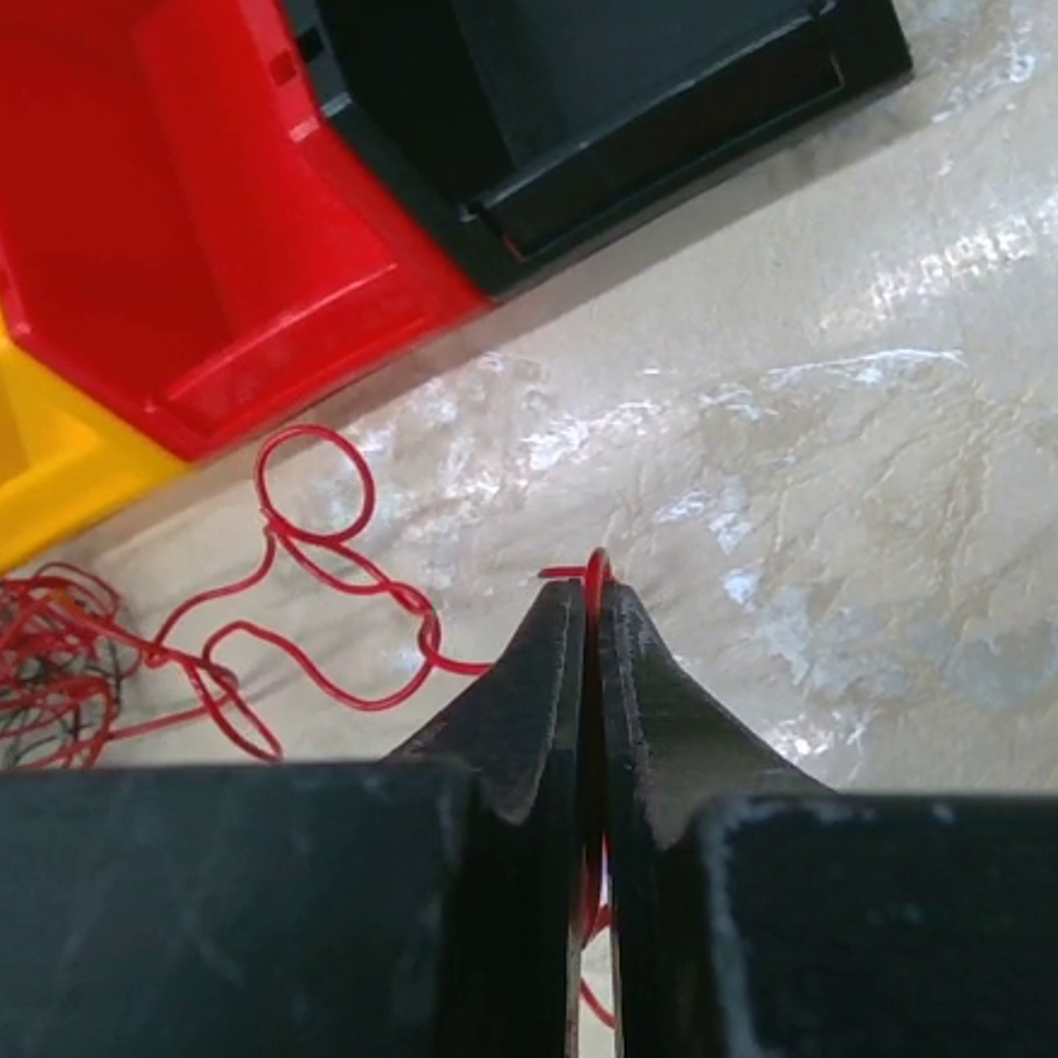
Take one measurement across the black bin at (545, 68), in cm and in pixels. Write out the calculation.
Physical size ≈ 12.4 cm
Edges: (316, 97), (861, 97)
Size in pixels = 861 - 316 = 545 px
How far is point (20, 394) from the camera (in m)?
0.38
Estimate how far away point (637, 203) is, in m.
0.24
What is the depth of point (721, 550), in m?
0.27
